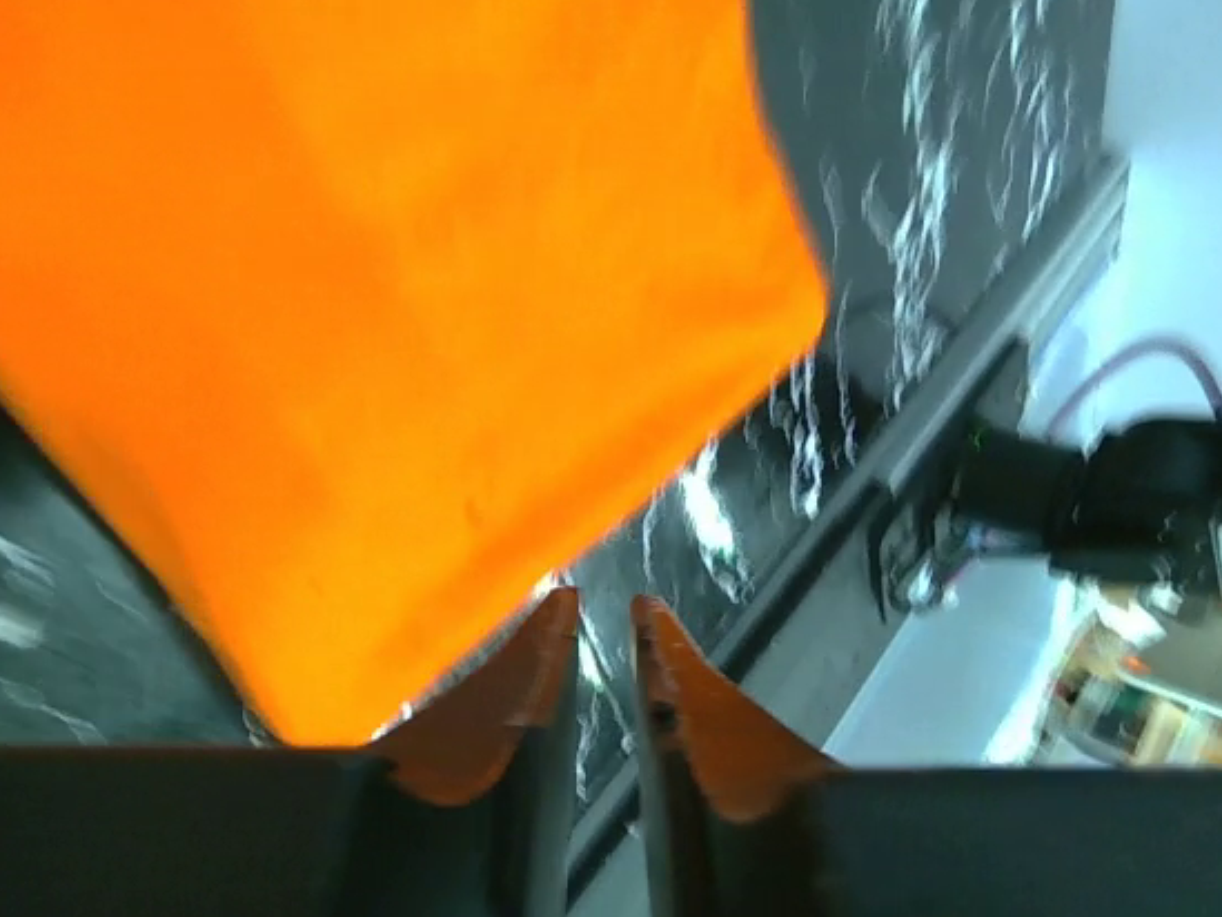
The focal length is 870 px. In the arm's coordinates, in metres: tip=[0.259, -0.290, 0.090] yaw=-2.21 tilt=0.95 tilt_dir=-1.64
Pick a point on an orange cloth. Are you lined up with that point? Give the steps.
Orange cloth: pixel (368, 272)
Where the gripper would land if lowered straight down: (366, 508)
Offset right in the image: about 0.009 m
Offset up in the image: about 0.049 m
Image right, in the arm's axes = (cos(yaw), sin(yaw)) = (cos(-2.21), sin(-2.21)) = (-0.597, -0.803)
Image up, in the arm's axes = (-sin(yaw), cos(yaw)) = (0.803, -0.597)
Move = offset right * image right + offset up * image up = 0.009 * (-0.597, -0.803) + 0.049 * (0.803, -0.597) = (0.034, -0.036) m
Target = tip + move = (0.259, -0.290) + (0.034, -0.036) = (0.293, -0.326) m
Length of the move = sqrt(0.034^2 + (-0.036)^2) = 0.050 m
Lined up (within 0.02 m)? 0.050 >= 0.02, so no
